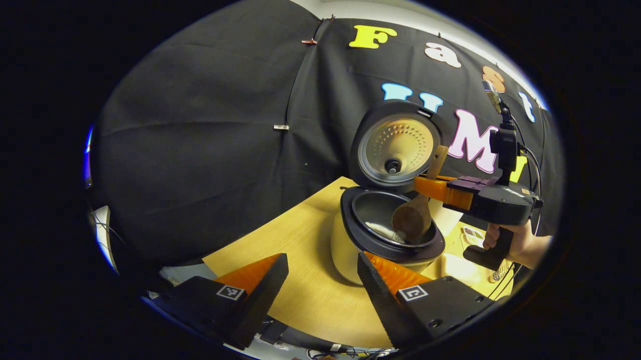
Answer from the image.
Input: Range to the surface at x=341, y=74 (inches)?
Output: The camera is 28.1 inches from the surface at x=341, y=74.
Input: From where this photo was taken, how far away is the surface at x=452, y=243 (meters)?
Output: About 0.446 meters.
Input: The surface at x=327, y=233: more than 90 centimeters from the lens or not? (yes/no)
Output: No
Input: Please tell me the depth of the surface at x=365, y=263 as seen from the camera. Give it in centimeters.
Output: About 11.9 centimeters.
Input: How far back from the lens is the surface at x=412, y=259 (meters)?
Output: Roughly 0.206 meters from the viewpoint.
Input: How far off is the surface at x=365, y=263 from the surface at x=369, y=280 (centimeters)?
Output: My estimate is 2.0 centimeters.
